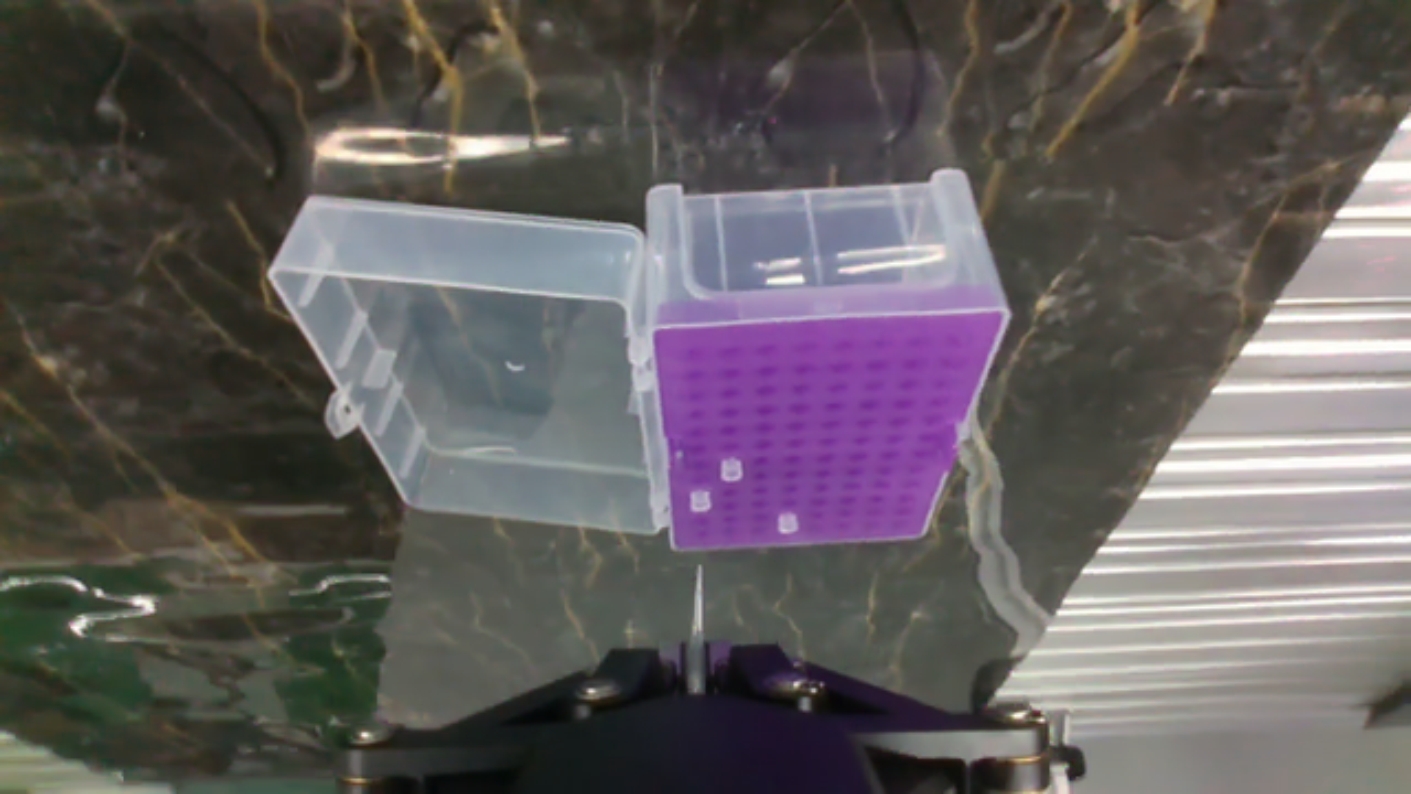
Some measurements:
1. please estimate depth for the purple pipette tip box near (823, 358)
The purple pipette tip box near (823, 358) sits about 23.5 centimetres away.
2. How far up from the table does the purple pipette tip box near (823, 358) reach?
I'd say 4.6 centimetres.
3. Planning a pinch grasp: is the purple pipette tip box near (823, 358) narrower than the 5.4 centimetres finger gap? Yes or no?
No
